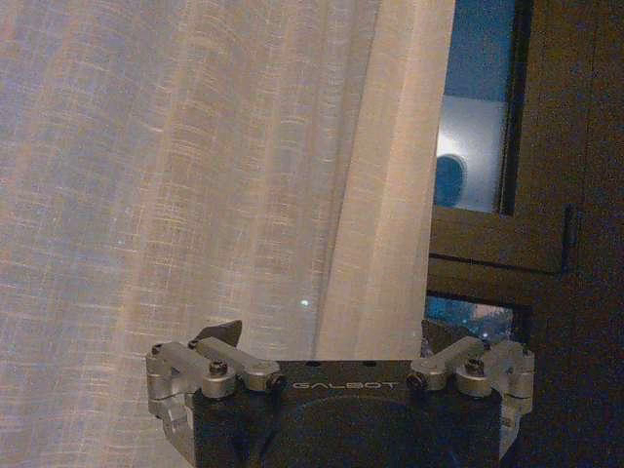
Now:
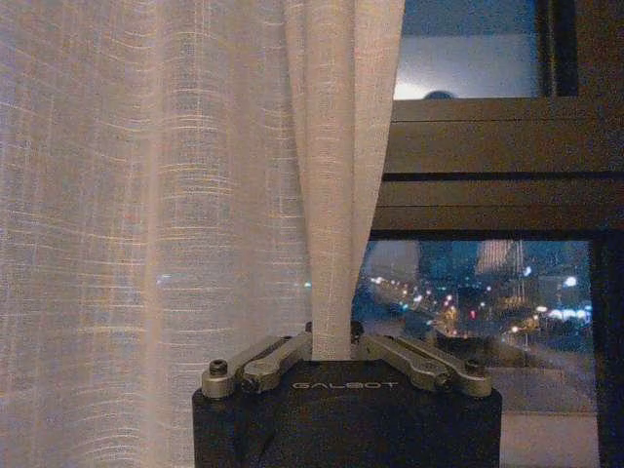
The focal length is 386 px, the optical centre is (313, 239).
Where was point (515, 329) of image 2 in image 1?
hidden
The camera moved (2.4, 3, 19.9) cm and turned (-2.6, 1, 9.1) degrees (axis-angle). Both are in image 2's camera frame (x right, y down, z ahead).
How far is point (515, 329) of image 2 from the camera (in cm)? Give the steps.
Match in image 1: hidden, so can't triangulate
Estimated depth ~ 38.3 cm
